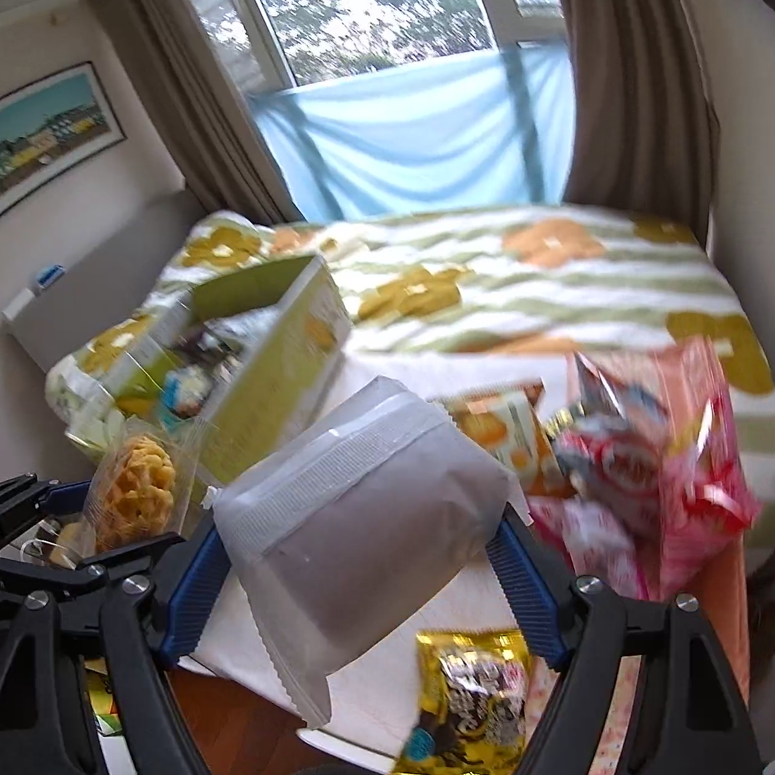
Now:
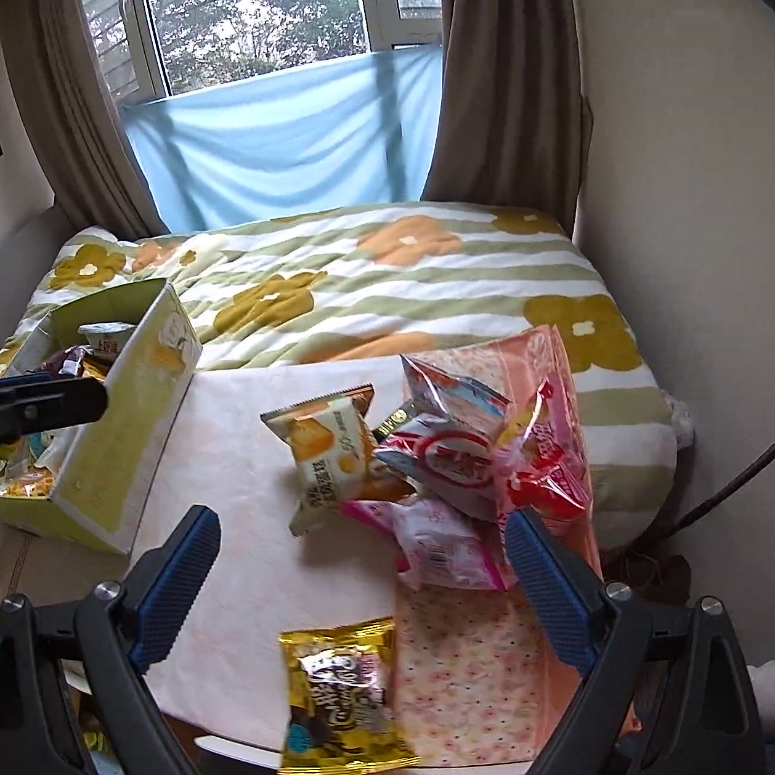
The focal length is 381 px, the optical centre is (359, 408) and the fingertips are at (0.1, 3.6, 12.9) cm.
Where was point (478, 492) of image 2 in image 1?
[643, 501]
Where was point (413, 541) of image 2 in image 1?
[585, 547]
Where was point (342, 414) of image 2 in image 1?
[517, 407]
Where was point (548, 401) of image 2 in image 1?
[719, 414]
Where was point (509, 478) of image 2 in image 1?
[683, 489]
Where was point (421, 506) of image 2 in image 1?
[593, 511]
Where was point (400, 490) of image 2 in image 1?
[565, 492]
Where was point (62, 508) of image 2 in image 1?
[194, 469]
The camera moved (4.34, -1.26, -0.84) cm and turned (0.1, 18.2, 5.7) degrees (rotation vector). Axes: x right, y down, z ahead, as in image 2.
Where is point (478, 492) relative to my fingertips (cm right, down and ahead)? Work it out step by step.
Match in image 1: (643, 501)
Lens distortion: too large to triangulate
Estimated depth ≈ 27.5 cm
Right of the camera ≈ 9.1 cm
Down from the camera ≈ 6.4 cm
Offset = (right, down, depth) - fingertips = (9.1, 6.4, 27.5) - (0.1, 3.6, 12.9) = (9.0, 2.8, 14.6) cm
Between the fingers? no
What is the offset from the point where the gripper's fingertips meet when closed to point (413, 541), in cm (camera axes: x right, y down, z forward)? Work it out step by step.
Match in image 1: (585, 547)
Lens distortion: too large to triangulate
Estimated depth ≈ 23.7 cm
Right of the camera ≈ 3.6 cm
Down from the camera ≈ 8.7 cm
Offset = (right, down, depth) - fingertips = (3.6, 8.7, 23.7) - (0.1, 3.6, 12.9) = (3.5, 5.1, 10.8) cm
Between the fingers? no
